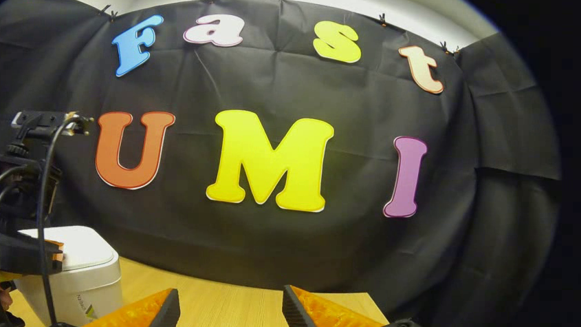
Now find how far the point at (233, 101) is from the point at (320, 151). I need it in m. Digits only. Answer: 0.325
Please report the distance between the lens and the point at (320, 151). I need it in m. Digits only. Answer: 0.670
Estimate the camera's range to the point at (218, 241). I need it in m. Digits only. Answer: 0.613
Estimate how far from the lens the point at (206, 65) is. I need it in m. Digits only. Answer: 0.674
If I'm looking through this camera, how far away is the point at (197, 314)? I need it in m. Digits only. Answer: 0.410
How much distance separates the camera from the point at (270, 114)? I need it in m. Digits only. Answer: 0.682
